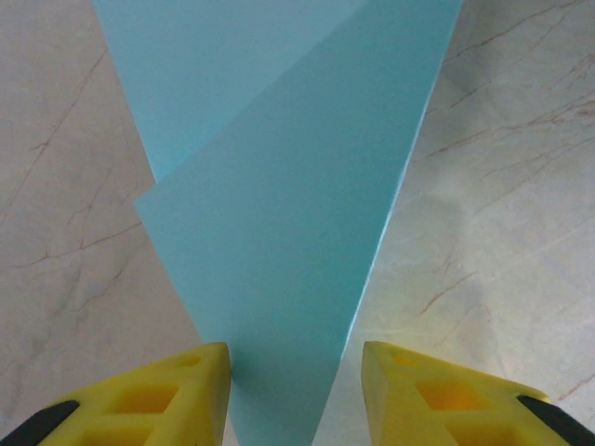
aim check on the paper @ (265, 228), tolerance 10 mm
nope
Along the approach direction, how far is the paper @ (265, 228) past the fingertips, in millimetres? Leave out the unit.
31
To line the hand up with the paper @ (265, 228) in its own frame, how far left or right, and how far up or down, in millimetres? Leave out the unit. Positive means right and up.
(-9, 23)
